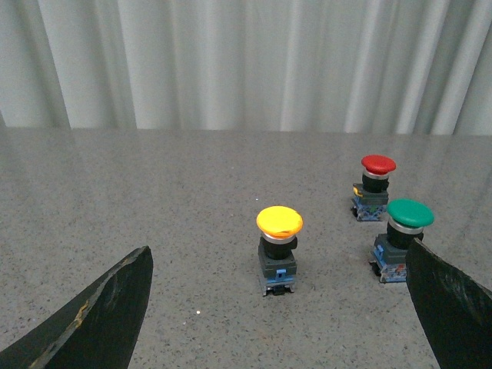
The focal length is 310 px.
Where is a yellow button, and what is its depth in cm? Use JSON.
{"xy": [280, 222], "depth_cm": 25.2}
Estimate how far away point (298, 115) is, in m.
0.664
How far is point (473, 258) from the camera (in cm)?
32.4
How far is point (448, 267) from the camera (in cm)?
8.4
